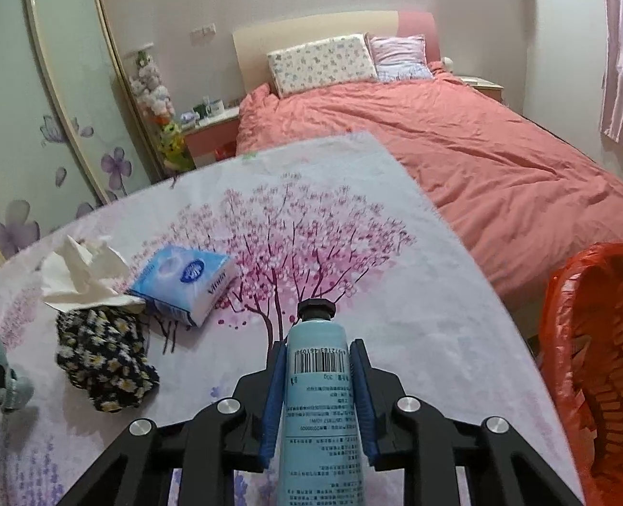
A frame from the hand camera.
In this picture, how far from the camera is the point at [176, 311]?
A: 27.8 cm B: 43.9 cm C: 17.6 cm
C
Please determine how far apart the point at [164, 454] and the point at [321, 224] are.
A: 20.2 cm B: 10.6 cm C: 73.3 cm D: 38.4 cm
A
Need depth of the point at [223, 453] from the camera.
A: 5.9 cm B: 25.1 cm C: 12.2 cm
A
